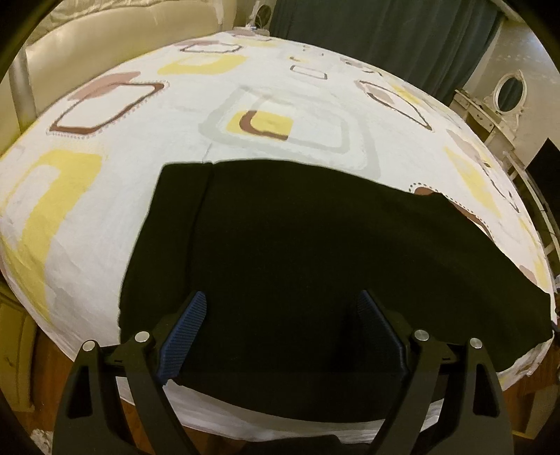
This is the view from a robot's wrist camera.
Prompt: please estimate depth for the surface at (x=343, y=62)
Answer in a sentence.
Response: The camera depth at the surface at (x=343, y=62) is 75.4 cm.

Prompt: Please report the distance between the lens and the surface at (x=322, y=159). Answer in a sentence.
Response: From where the picture was taken, the surface at (x=322, y=159) is about 23.9 cm away.

Prompt: Between the surface at (x=218, y=187) and the surface at (x=409, y=130), which is at greater depth? Answer in a sentence.
Response: For the surface at (x=218, y=187) versus the surface at (x=409, y=130), the deeper object is the surface at (x=409, y=130).

